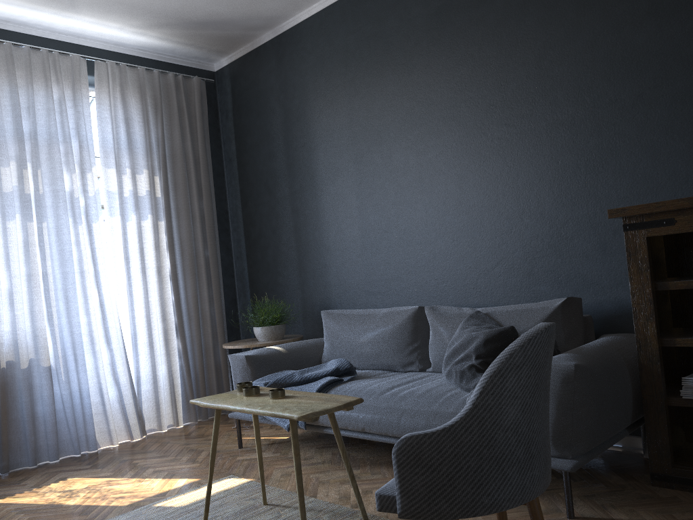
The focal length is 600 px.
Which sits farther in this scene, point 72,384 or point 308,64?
point 308,64

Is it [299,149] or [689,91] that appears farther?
[299,149]

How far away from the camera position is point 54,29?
14.2 ft

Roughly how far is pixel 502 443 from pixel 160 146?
3.89 meters

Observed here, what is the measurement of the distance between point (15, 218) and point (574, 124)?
11.3 feet

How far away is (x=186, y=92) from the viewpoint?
492cm

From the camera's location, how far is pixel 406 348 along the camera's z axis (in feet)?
11.5

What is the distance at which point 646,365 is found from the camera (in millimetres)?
2493

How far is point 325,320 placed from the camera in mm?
3991

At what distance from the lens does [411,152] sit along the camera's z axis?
3.84m

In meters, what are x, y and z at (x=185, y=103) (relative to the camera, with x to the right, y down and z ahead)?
(-1.30, -1.33, 4.84)

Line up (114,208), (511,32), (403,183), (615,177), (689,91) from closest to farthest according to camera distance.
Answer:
(689,91)
(615,177)
(511,32)
(403,183)
(114,208)

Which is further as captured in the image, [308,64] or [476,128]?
[308,64]

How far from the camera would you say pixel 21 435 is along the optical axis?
384cm

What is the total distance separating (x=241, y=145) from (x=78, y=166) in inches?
53.9

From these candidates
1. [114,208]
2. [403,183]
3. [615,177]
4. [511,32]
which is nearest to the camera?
[615,177]

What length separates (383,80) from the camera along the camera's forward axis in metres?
3.96

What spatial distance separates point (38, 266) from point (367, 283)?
7.19 feet

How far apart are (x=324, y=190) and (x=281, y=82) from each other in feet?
3.25

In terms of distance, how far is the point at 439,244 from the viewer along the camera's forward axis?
3720 mm

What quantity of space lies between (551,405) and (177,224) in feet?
11.1

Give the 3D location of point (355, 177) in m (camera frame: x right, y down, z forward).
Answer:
(0.06, -0.64, 4.19)

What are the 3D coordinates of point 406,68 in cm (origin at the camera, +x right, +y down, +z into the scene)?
(38, -128, 382)
